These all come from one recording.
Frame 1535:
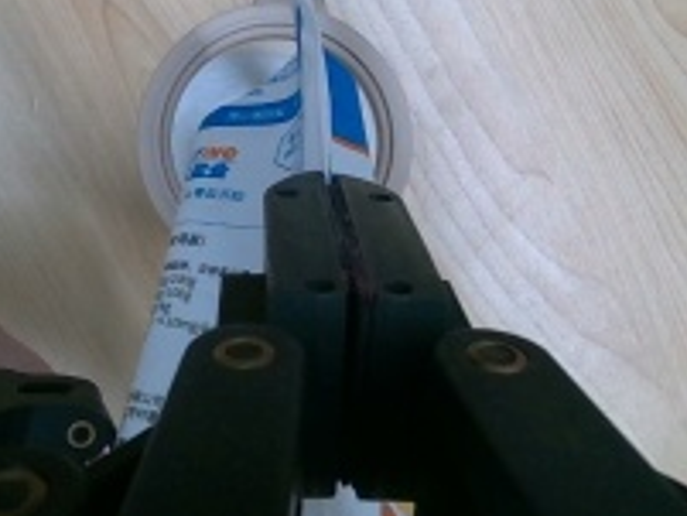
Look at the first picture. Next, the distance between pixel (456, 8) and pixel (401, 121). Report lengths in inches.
4.7 in
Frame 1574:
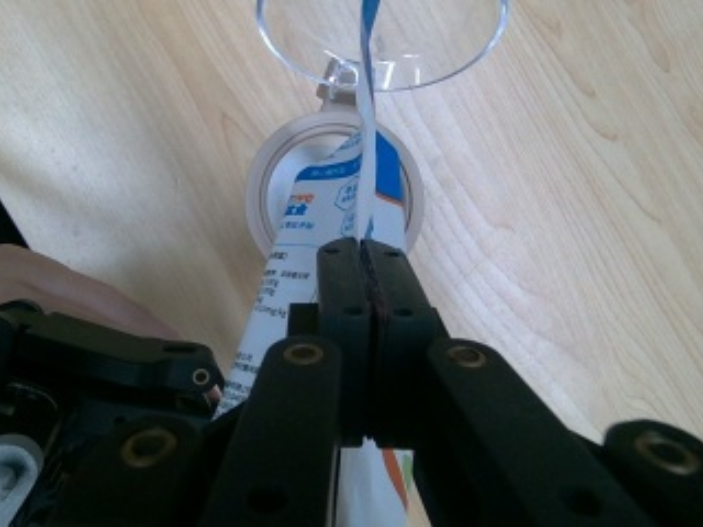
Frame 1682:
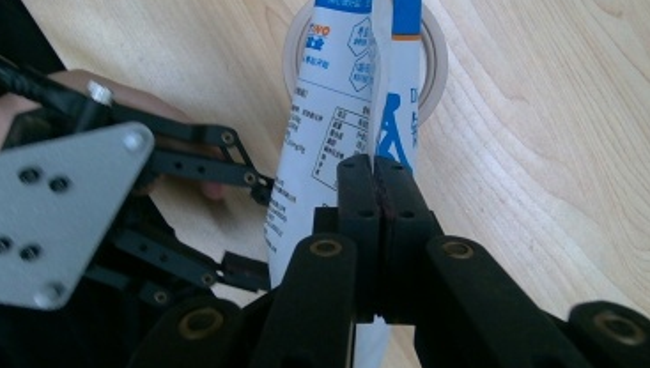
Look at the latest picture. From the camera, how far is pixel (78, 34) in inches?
10.5 in
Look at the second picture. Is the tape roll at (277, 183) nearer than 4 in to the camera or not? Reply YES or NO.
NO
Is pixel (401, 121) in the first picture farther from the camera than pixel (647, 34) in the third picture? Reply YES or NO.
NO
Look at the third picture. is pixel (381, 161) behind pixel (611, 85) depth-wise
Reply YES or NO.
NO
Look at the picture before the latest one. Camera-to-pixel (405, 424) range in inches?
3.3 in
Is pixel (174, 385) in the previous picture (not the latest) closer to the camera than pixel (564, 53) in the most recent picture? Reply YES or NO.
YES
